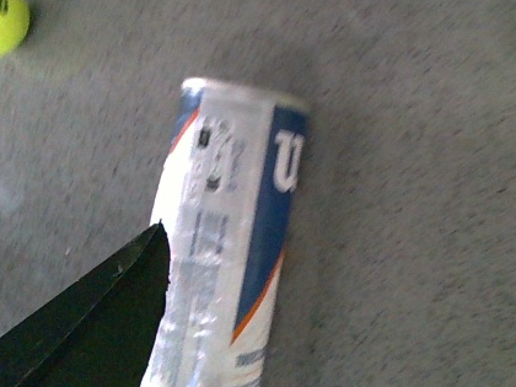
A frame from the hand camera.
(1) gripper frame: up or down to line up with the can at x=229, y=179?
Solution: Down
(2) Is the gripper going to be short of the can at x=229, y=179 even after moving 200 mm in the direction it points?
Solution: No
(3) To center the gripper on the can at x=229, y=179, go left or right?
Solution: left
